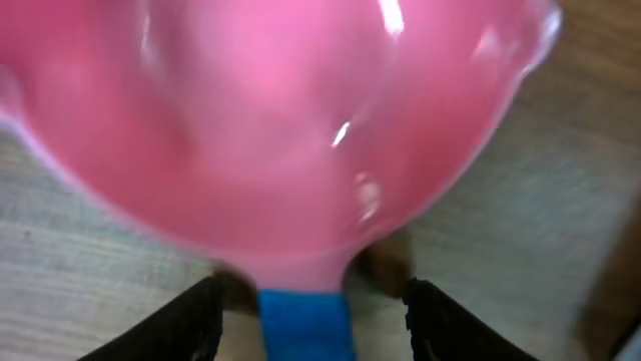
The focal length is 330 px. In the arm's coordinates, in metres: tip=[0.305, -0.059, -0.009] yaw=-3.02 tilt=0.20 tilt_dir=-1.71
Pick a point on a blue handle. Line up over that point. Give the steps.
Blue handle: pixel (305, 320)
Spot straight below the gripper: (317, 296)
Error right in the picture ≈ -0.003 m
Error up in the picture ≈ -0.002 m
Picture right, in the arm's axes = (cos(yaw), sin(yaw)) = (cos(-3.02), sin(-3.02)) = (-0.993, -0.121)
Picture up, in the arm's axes = (-sin(yaw), cos(yaw)) = (0.121, -0.993)
Move = error right × picture right + error up × picture up = -0.003 × (-0.993, -0.121) + (-0.002) × (0.121, -0.993) = (0.003, 0.002) m
New position = tip + move = (0.305, -0.059) + (0.003, 0.002) = (0.308, -0.057) m
Length of the move = √(0.003² + 0.002²) = 0.004 m
Already lined up (within 0.02 m)? 0.004 < 0.02, so yes
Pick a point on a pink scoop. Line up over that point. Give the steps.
Pink scoop: pixel (270, 124)
Spot straight below the gripper: (317, 296)
Error right in the picture ≈ -0.012 m
Error up in the picture ≈ 0.049 m
Picture right, in the arm's axes = (cos(yaw), sin(yaw)) = (cos(-3.02), sin(-3.02)) = (-0.993, -0.121)
Picture up, in the arm's axes = (-sin(yaw), cos(yaw)) = (0.121, -0.993)
Move = error right × picture right + error up × picture up = -0.012 × (-0.993, -0.121) + 0.049 × (0.121, -0.993) = (0.018, -0.047) m
New position = tip + move = (0.305, -0.059) + (0.018, -0.047) = (0.323, -0.106) m
Length of the move = √(0.018² + (-0.047)²) = 0.050 m
Already lined up (within 0.02 m)? 0.050 ≥ 0.02, so no
